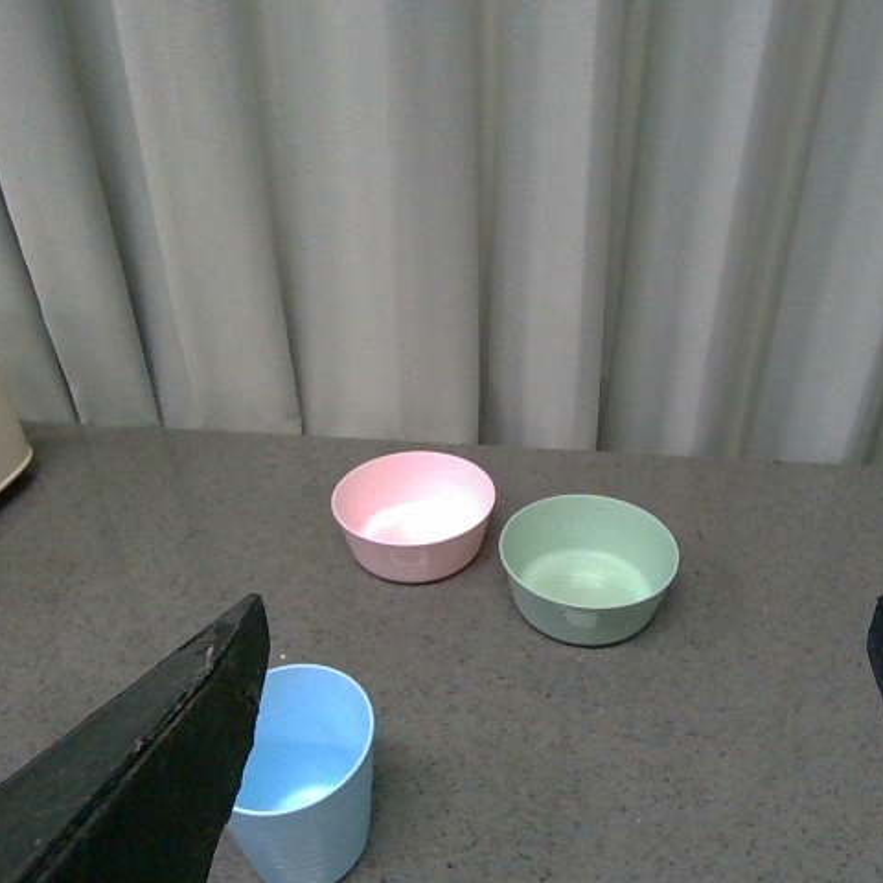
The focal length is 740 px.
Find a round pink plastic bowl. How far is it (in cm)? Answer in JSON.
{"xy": [412, 510], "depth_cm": 59.1}
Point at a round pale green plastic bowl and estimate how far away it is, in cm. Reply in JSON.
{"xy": [589, 560], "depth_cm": 53.6}
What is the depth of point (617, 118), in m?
0.558
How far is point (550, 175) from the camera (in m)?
0.575
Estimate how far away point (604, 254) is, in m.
0.601
